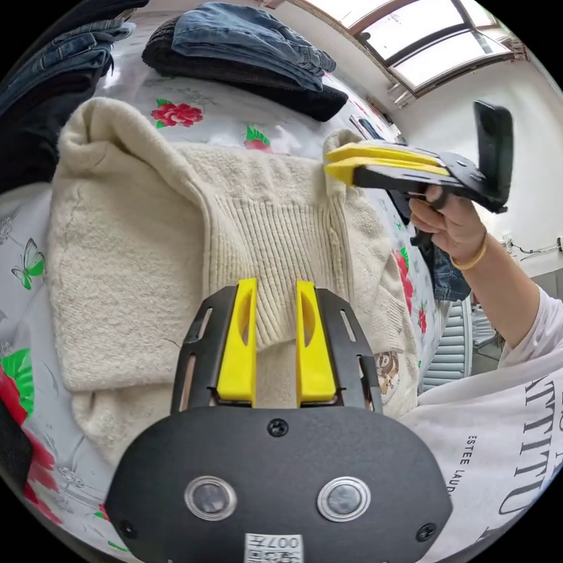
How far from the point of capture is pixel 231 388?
6.2 centimetres

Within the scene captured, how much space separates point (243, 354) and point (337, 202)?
0.192 metres

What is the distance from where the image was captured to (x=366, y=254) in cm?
27.5

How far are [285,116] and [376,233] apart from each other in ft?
1.040

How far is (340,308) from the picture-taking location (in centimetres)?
9.9

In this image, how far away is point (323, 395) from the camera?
2.41 inches

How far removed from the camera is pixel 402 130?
1374mm

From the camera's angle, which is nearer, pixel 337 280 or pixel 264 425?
pixel 264 425

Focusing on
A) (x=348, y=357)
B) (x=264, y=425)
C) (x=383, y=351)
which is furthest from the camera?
(x=383, y=351)

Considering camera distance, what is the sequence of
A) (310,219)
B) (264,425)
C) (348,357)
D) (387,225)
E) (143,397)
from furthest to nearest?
(387,225)
(310,219)
(143,397)
(348,357)
(264,425)

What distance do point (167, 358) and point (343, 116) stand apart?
0.851 meters

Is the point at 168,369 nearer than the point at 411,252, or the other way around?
the point at 168,369

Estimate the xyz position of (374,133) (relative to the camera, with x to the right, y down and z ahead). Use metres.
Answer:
(0.428, -0.681, 0.641)

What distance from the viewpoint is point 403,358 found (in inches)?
12.63

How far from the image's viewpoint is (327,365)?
0.072 metres

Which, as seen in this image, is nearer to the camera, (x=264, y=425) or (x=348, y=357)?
(x=264, y=425)

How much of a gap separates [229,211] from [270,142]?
209 mm

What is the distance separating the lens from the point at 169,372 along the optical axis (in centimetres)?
11.3

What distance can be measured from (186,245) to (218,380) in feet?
0.374

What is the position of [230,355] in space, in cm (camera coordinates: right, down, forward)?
(-2.2, 3.1, 7.4)

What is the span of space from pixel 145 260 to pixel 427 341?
669mm

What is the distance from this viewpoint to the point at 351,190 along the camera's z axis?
0.939 feet

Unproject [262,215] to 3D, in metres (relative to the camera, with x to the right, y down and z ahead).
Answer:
(-0.017, -0.060, 0.166)
